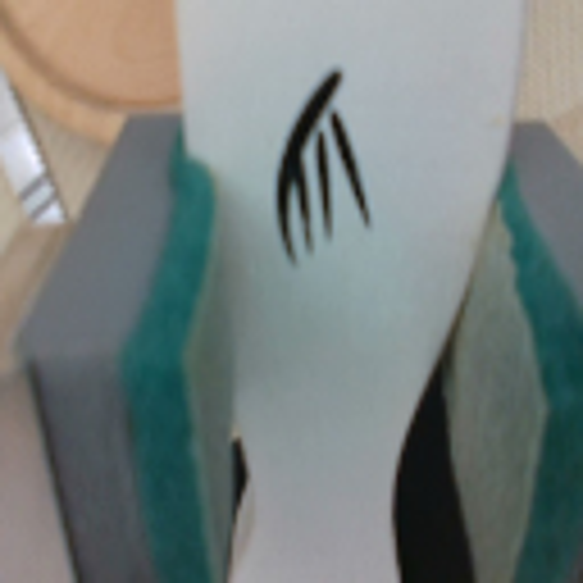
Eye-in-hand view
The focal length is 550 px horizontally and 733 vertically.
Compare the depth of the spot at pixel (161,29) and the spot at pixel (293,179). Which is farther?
The spot at pixel (161,29)
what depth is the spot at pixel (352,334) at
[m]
0.07 meters
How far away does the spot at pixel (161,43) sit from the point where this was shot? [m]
0.20 meters
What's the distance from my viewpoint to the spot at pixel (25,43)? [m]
0.20 meters
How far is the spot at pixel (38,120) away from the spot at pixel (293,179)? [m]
0.17 meters
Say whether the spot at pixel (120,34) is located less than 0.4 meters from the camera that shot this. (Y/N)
Y
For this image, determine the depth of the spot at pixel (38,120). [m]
0.20 meters
